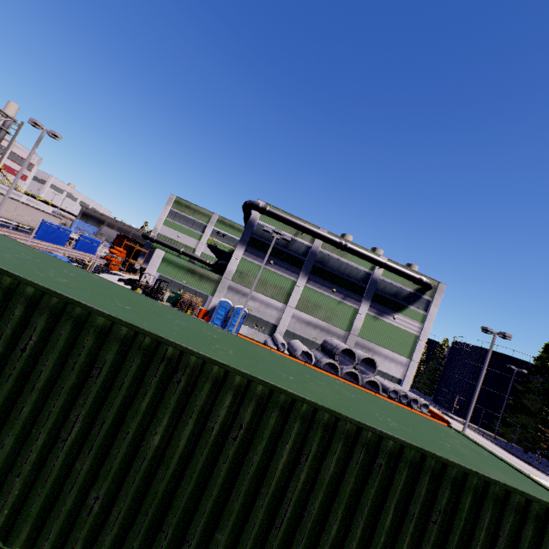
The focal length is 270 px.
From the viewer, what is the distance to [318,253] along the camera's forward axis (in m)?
32.7

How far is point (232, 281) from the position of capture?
3139 cm

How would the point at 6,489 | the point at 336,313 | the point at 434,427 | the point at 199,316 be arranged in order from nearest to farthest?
the point at 6,489 < the point at 434,427 < the point at 199,316 < the point at 336,313

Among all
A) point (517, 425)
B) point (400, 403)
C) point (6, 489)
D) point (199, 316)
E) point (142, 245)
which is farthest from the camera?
point (142, 245)

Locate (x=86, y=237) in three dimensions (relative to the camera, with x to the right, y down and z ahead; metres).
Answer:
(-21.47, -4.25, 31.30)

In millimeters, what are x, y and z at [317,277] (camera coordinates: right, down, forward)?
(5094, 353, 32281)

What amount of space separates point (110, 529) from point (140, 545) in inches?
12.7

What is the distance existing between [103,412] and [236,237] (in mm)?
46221

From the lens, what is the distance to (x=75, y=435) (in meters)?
2.65

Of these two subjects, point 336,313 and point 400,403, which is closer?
point 400,403

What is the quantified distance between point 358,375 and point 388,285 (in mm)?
12622

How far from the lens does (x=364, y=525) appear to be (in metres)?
2.78

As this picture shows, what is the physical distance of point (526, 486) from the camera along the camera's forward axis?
125 inches

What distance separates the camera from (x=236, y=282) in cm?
3116

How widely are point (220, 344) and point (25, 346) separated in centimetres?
196

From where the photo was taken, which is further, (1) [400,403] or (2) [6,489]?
(1) [400,403]

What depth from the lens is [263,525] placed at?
8.89ft

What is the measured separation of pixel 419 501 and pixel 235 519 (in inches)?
74.4

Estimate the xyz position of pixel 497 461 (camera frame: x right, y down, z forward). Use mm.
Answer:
(3162, 2653, 3885)

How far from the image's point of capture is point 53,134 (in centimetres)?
2200

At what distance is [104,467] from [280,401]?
1.79 metres

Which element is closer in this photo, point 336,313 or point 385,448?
point 385,448

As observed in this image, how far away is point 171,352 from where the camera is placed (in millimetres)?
2787
